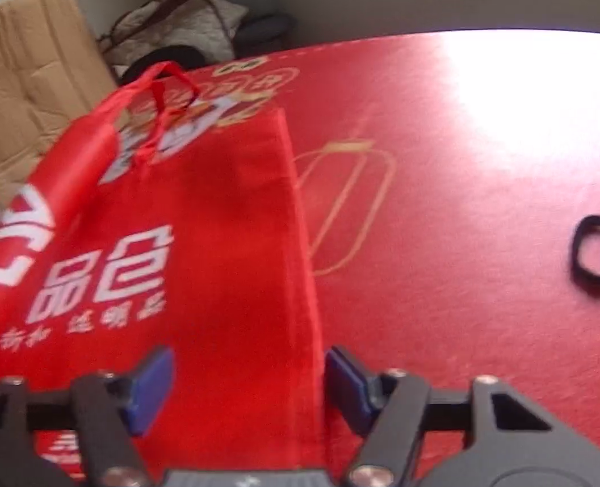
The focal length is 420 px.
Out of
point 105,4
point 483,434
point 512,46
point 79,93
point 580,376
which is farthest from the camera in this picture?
point 105,4

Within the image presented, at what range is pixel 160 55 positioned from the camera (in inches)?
38.13

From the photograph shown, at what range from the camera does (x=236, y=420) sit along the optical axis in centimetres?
13.7

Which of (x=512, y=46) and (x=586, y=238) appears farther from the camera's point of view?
(x=512, y=46)

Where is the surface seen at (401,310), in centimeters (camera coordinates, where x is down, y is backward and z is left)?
(2.9, -18.3, -4.6)

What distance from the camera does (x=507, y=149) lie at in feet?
0.853

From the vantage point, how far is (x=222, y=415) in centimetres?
14.0

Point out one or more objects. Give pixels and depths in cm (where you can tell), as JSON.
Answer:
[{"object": "red printed tablecloth", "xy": [469, 125], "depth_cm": 29.6}, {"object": "handles", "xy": [163, 108]}]

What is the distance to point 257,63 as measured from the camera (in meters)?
0.606

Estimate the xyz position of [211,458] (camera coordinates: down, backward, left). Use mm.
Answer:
(73, -127, 28)

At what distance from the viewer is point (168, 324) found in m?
0.180

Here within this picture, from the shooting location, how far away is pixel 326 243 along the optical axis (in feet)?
0.760

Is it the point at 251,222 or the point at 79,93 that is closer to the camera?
the point at 251,222

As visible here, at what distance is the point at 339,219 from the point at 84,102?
428 mm

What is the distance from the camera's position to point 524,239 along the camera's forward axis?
194 mm

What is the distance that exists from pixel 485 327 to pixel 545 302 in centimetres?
3.2

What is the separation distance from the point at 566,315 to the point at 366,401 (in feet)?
0.373

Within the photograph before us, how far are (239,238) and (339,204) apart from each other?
0.241 feet
